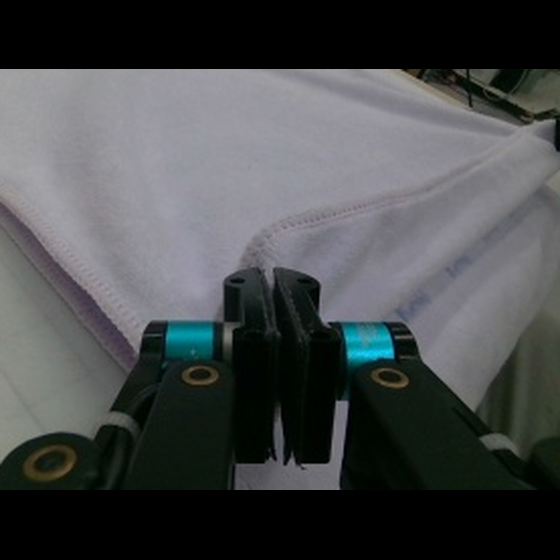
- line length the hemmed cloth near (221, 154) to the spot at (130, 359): 5 inches
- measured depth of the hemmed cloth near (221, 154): 9 inches
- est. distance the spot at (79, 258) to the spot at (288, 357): 4 inches
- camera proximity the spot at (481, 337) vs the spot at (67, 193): The spot at (67, 193)
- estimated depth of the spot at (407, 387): 3 inches
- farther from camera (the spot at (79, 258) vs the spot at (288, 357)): The spot at (79, 258)
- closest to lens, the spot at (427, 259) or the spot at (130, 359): The spot at (130, 359)
